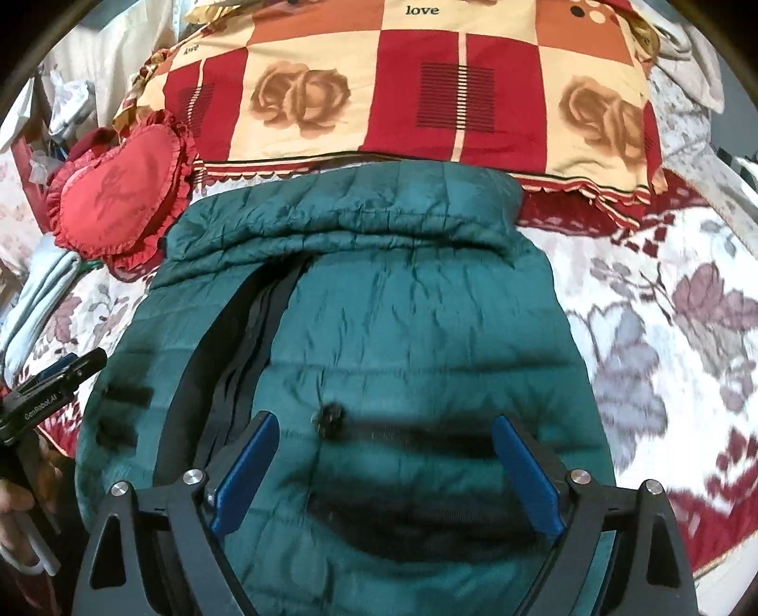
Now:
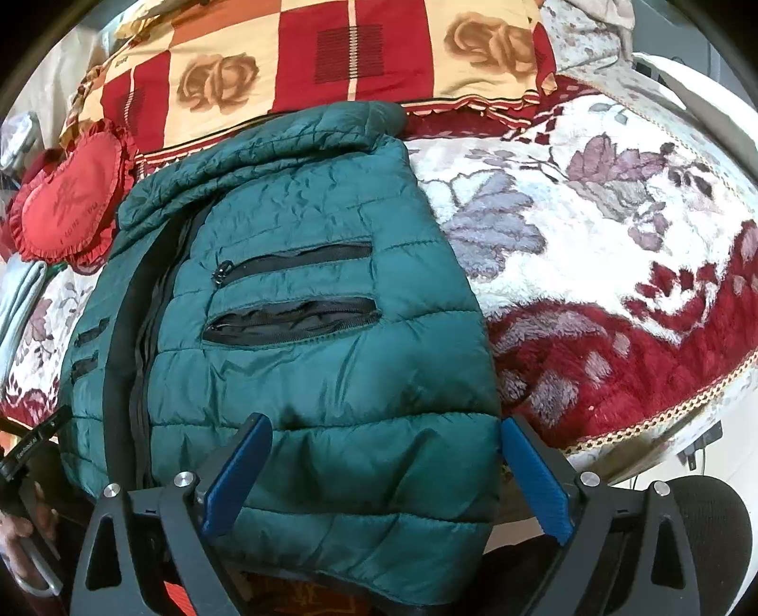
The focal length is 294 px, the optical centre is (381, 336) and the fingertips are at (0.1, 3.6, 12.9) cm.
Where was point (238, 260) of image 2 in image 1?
[354, 410]
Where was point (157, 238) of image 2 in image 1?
[222, 311]
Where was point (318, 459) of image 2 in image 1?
out of view
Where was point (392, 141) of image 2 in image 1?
[534, 250]
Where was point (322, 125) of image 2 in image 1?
[457, 209]
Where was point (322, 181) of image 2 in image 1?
[460, 299]
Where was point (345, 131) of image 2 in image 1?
[484, 224]
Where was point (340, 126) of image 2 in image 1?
[480, 217]
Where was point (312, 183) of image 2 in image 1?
[446, 298]
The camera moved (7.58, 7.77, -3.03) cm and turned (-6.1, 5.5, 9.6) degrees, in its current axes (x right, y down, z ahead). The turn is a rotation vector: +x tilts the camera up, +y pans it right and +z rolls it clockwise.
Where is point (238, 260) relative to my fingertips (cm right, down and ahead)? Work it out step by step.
Same point in image 1: (354, 410)
Lens distortion: too large to triangulate
Depth: about 18.0 cm
Right of the camera: about -9.9 cm
Down from the camera: about -5.2 cm
From the fingertips = (right, down, depth) - fingertips = (-9.9, -5.2, 18.0) - (0.1, 3.6, 12.9) = (-10.0, -8.8, 5.1) cm
Would closing now pinch that exact spot? no
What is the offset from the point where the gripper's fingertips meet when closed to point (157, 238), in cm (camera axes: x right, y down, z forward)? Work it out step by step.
Same point in image 1: (222, 311)
Lens distortion: too large to triangulate
Depth: about 21.0 cm
Right of the camera: about -21.6 cm
Down from the camera: about -9.5 cm
From the fingertips = (right, down, depth) - fingertips = (-21.6, -9.5, 21.0) - (0.1, 3.6, 12.9) = (-21.7, -13.1, 8.1) cm
Would closing now pinch that exact spot? no
